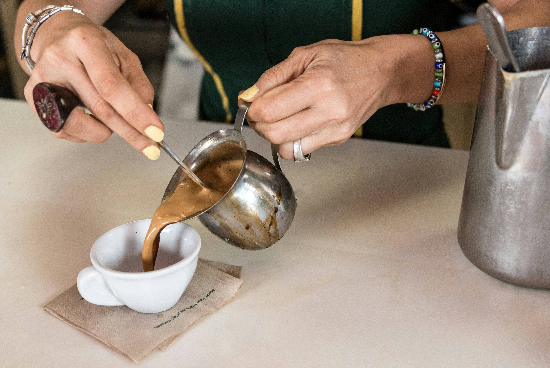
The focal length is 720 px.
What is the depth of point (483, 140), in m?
0.481
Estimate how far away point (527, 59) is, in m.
0.491
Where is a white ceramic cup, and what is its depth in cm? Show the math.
Pixel: (129, 272)
Opposite edges: (76, 284), (198, 250)
Span in the image = √((198 - 76)² + (284 - 250)²) = 127 px
Physical span ≈ 8.5 cm
Distance = focal length · physical span / span in the image = 720 · 8.5 / 127 = 48.2 cm
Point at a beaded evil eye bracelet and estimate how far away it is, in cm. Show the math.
Pixel: (438, 70)
Opposite edges: (430, 107), (434, 33)
Span in the image = √((434 - 430)² + (107 - 33)²) = 74 px
Physical span ≈ 6.1 cm
Distance = focal length · physical span / span in the image = 720 · 6.1 / 74 = 59.4 cm
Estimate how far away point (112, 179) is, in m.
0.675
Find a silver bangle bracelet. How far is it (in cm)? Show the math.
Pixel: (34, 26)
Opposite edges: (20, 56), (55, 5)
Span in the image = √((55 - 20)² + (56 - 5)²) = 62 px
Physical span ≈ 5.2 cm
Distance = focal length · physical span / span in the image = 720 · 5.2 / 62 = 60.4 cm
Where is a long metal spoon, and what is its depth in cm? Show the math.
Pixel: (183, 165)
Opposite edges: (159, 142), (215, 190)
Span in the image = √((215 - 159)² + (190 - 142)²) = 74 px
Physical span ≈ 5.2 cm
Distance = focal length · physical span / span in the image = 720 · 5.2 / 74 = 50.6 cm
